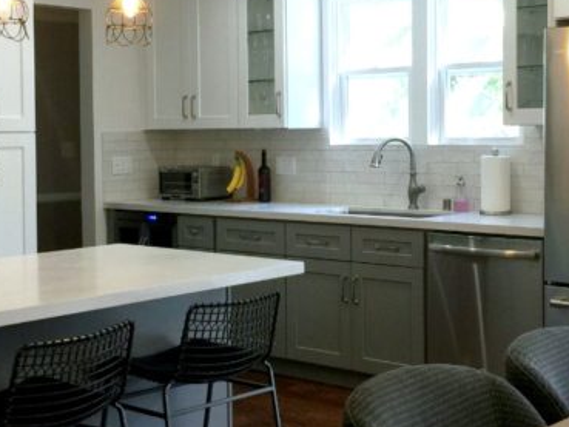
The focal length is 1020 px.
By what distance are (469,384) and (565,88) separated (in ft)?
8.22

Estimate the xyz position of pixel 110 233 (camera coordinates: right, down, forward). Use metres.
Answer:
(-1.10, 0.12, 6.48)

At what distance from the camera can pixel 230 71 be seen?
609cm

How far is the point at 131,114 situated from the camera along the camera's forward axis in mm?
6647

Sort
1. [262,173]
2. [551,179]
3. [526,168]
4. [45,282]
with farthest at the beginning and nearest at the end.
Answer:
[262,173] → [526,168] → [551,179] → [45,282]

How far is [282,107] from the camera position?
5815mm

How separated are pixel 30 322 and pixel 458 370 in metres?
1.43

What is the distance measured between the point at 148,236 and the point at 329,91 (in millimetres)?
1413

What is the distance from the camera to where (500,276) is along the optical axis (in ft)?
15.2

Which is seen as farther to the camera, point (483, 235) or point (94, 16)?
point (94, 16)

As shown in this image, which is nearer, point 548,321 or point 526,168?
point 548,321

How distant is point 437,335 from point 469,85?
57.0 inches

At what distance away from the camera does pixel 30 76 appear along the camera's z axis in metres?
5.44

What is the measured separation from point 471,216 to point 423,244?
1.11 ft

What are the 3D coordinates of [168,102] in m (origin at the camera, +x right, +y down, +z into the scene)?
(-0.74, -0.71, 6.51)

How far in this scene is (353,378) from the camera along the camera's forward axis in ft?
17.7

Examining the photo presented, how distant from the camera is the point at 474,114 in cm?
549

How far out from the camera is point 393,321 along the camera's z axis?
5072 millimetres

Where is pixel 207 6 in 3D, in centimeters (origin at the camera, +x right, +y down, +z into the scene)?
(-47, -127, 620)

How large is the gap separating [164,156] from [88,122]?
0.66 meters

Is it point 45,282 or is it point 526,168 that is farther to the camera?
point 526,168

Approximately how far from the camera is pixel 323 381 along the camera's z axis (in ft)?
18.1

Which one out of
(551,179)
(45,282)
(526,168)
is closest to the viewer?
(45,282)
